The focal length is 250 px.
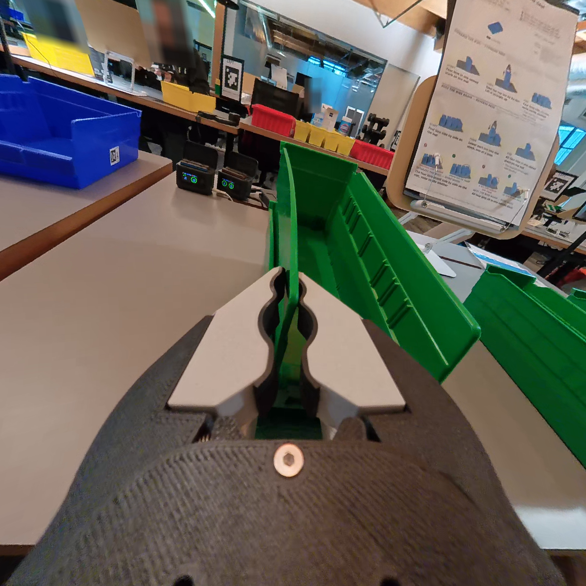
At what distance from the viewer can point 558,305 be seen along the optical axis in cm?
39.4

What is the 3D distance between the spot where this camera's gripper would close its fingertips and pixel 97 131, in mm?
493

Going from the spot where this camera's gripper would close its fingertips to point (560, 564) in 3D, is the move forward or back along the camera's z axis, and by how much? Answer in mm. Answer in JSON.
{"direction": "forward", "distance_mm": 61}

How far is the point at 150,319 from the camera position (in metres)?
0.261

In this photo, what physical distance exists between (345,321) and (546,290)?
20.42 inches

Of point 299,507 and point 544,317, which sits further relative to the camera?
point 544,317

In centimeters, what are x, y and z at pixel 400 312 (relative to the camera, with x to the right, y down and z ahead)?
(7.9, 1.4, 18.1)

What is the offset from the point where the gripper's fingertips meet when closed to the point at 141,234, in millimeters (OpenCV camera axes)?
(-232, -75, 223)

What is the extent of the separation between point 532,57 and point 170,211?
764 millimetres

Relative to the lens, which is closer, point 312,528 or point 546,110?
point 312,528

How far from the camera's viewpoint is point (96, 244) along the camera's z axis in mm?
329

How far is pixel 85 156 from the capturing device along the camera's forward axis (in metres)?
0.403

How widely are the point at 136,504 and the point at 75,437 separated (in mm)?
184

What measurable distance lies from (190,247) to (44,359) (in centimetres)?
23.0

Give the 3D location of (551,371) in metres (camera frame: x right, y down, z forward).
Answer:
(0.328, 0.099, 0.312)

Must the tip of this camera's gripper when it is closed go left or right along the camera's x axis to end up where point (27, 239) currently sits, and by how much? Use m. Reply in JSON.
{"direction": "left", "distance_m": 0.314}

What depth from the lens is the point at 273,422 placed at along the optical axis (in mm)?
176

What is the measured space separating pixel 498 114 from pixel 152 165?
75.1 centimetres

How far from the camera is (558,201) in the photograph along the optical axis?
9.244 feet

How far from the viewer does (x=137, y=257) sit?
0.334m

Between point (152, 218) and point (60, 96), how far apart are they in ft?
1.361

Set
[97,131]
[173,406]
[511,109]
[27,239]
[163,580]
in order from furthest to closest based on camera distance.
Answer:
[511,109], [97,131], [27,239], [173,406], [163,580]

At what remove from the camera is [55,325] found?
0.226m

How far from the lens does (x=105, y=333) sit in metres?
0.234

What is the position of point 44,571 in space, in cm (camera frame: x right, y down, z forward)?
(-4.0, 4.5, 4.0)

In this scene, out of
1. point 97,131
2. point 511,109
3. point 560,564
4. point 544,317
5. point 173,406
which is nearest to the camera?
point 173,406

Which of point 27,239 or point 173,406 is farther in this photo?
point 27,239
